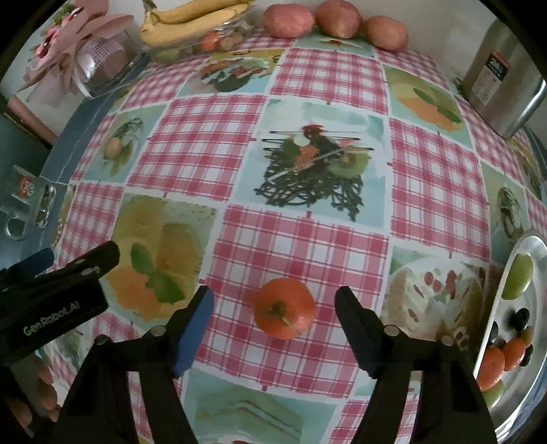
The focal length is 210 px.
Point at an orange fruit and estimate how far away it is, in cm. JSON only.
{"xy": [283, 306], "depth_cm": 10.5}
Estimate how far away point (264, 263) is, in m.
0.143
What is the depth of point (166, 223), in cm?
16.1
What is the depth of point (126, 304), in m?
0.148
